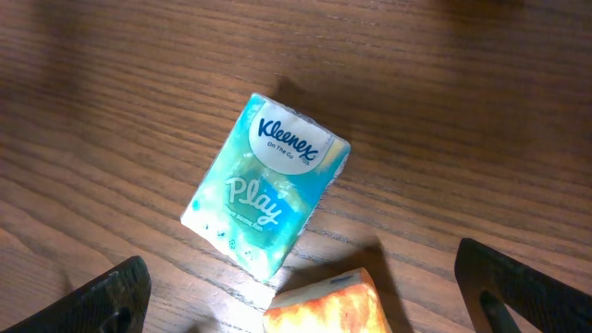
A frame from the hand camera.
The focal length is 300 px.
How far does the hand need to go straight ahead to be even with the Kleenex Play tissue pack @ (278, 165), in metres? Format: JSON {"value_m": 0.047}
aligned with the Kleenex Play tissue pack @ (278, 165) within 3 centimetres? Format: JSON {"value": true}
